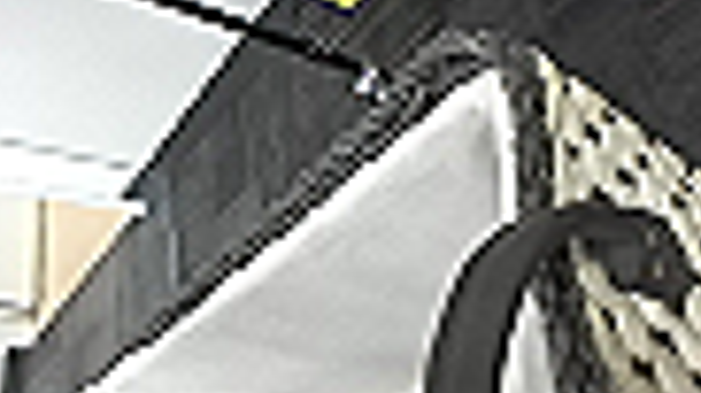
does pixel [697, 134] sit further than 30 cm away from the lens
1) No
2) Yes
2
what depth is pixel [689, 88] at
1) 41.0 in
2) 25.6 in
2
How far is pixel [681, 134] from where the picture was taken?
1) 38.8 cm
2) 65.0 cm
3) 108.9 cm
2
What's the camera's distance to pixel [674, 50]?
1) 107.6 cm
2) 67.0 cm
2
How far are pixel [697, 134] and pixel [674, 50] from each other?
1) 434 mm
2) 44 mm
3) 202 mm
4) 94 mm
4
